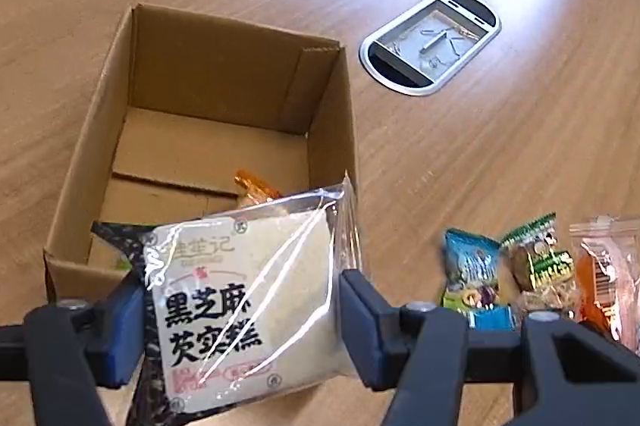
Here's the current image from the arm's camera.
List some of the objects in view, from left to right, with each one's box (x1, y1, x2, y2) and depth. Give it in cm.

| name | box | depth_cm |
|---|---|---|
| cardboard box | [44, 5, 357, 300] | 42.8 |
| orange snack package | [234, 169, 283, 208] | 36.2 |
| blue snack bag | [442, 228, 500, 315] | 36.6 |
| green snack bag | [500, 212, 558, 291] | 38.7 |

